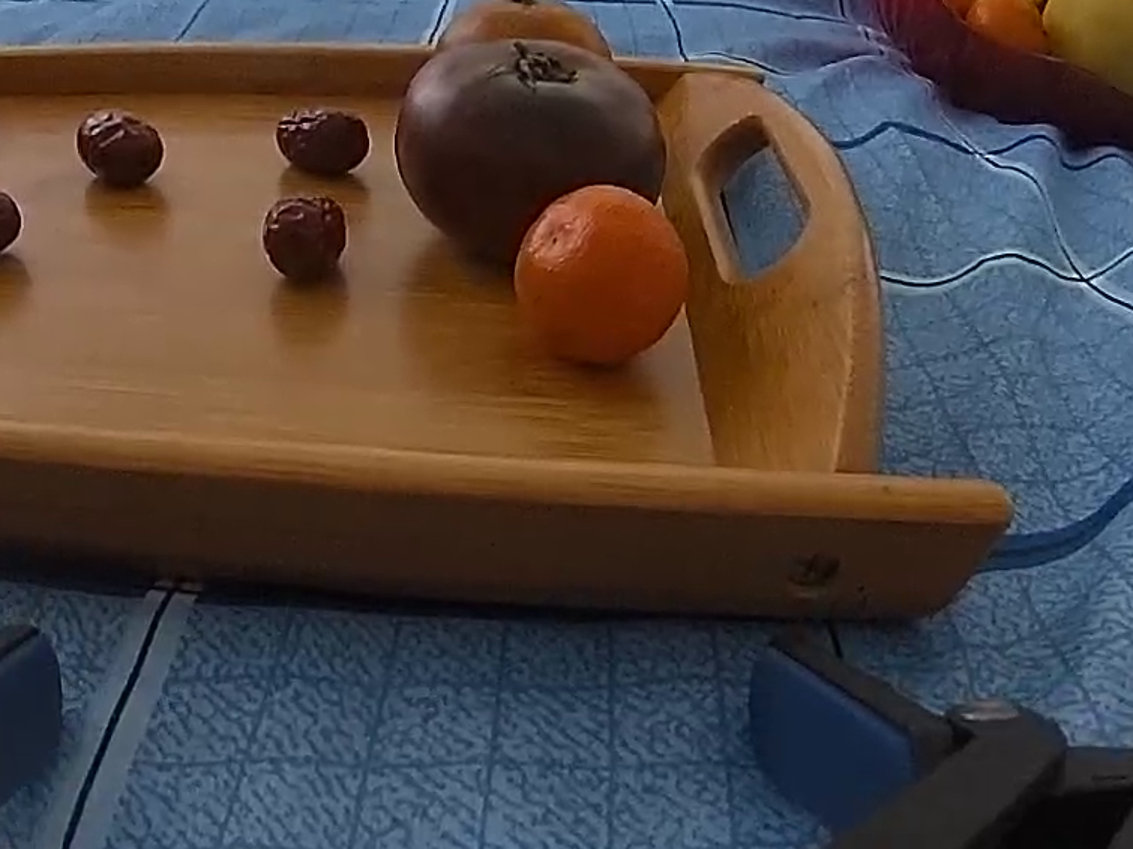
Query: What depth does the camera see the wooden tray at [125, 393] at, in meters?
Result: 0.221 m
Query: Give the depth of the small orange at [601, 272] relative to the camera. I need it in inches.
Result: 8.4 in
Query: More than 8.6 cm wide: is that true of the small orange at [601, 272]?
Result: No
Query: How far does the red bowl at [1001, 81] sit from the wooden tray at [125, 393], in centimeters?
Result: 37.6 cm
